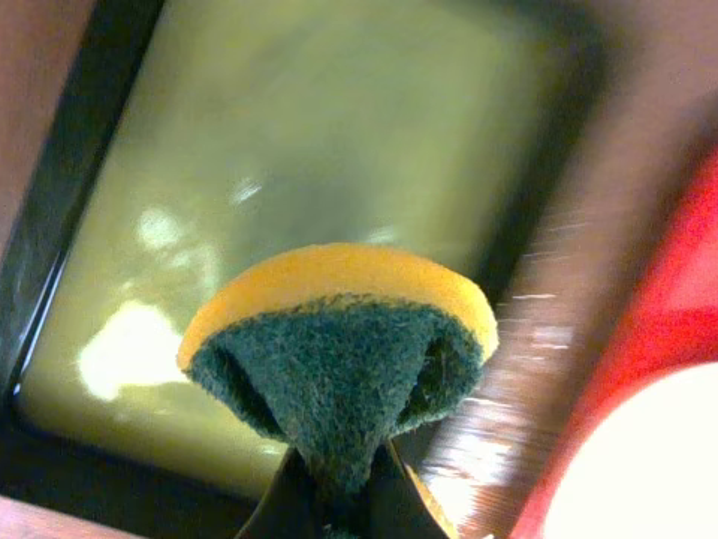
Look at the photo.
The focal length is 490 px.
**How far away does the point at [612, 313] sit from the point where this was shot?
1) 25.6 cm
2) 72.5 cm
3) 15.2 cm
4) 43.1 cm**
1

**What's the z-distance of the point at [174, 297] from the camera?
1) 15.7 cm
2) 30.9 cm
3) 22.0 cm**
3

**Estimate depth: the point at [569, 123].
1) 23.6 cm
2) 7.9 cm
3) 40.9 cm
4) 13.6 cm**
1

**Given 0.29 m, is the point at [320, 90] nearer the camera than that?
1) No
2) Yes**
2

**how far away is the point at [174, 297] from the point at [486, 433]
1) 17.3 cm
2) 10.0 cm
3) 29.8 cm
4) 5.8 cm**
1

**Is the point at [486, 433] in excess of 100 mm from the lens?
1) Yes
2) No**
1

